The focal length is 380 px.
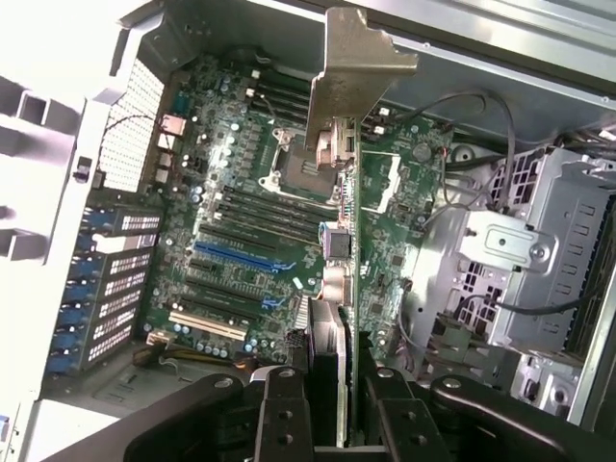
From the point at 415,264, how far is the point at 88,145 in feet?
1.103

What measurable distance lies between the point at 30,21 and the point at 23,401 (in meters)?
0.417

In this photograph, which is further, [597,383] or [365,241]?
[365,241]

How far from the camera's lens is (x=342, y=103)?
12.0cm

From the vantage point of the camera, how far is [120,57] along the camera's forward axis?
28.7 cm

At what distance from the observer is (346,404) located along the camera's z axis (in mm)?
116

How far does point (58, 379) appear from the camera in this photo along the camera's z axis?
1.016 feet

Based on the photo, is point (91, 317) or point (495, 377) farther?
point (495, 377)

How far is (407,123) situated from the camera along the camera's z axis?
0.424 m

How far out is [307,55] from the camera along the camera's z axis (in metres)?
0.364

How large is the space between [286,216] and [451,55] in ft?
0.737

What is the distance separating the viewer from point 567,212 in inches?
13.82

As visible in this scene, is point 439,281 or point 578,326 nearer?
point 578,326

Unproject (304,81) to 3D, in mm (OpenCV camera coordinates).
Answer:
(-3, -171, 419)

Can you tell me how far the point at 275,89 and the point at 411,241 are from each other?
0.227m

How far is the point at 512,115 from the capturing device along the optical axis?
0.359m

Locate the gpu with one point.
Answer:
[352,192]

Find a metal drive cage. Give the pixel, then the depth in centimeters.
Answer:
(525, 260), 35.0 centimeters

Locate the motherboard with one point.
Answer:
(240, 192)

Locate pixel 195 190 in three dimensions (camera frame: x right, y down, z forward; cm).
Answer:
(-12.2, -5.0, 41.5)
